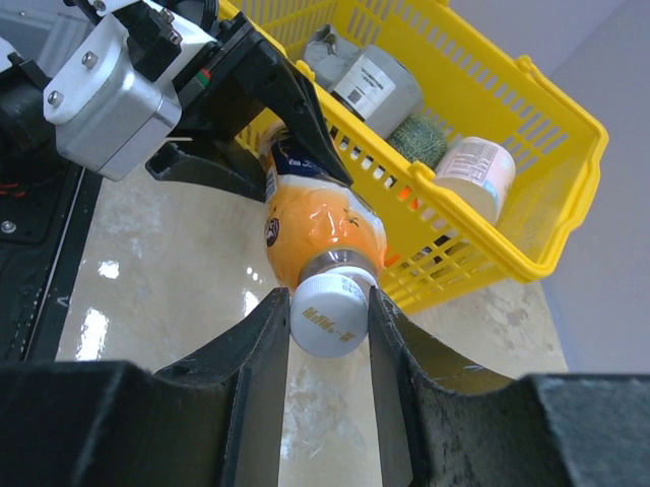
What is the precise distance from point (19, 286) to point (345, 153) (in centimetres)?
37.4

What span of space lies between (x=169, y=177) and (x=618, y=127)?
68.7 cm

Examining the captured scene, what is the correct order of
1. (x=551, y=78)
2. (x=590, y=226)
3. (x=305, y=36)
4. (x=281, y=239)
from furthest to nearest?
(x=551, y=78) → (x=590, y=226) → (x=305, y=36) → (x=281, y=239)

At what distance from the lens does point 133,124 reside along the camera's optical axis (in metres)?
0.14

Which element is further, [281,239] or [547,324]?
[547,324]

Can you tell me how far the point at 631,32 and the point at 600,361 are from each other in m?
0.51

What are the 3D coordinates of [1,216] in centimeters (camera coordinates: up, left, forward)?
(3.7, 37.1, 44.1)

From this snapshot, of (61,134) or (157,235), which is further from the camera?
(157,235)

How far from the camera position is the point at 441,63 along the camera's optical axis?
0.58m

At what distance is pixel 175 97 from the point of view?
154 mm

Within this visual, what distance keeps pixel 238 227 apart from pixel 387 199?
22.9cm

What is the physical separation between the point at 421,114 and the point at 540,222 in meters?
0.28

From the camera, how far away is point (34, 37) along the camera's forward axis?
0.57 meters

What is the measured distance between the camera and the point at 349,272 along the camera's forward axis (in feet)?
0.53

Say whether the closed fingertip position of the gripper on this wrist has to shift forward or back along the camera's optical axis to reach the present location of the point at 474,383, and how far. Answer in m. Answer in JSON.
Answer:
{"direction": "back", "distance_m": 0.116}

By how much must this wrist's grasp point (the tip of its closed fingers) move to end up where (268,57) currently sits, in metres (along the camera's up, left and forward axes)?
(0.108, 0.029, 0.036)

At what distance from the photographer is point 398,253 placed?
469 millimetres

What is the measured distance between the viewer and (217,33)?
7.65 inches

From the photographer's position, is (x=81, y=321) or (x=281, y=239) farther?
(x=81, y=321)

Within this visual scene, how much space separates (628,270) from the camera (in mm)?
575

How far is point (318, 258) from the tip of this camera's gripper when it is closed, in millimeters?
26

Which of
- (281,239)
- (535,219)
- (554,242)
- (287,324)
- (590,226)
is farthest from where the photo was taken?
(590,226)

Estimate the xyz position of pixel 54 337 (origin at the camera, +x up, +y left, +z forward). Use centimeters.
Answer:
(-9.2, 29.3, 41.5)

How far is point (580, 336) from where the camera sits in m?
0.63

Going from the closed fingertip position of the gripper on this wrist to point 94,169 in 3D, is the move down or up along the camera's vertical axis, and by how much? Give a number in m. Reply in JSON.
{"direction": "up", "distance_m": 0.048}

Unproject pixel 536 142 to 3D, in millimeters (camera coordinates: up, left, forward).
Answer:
(152, -289, 562)

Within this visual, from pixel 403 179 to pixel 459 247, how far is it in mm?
96
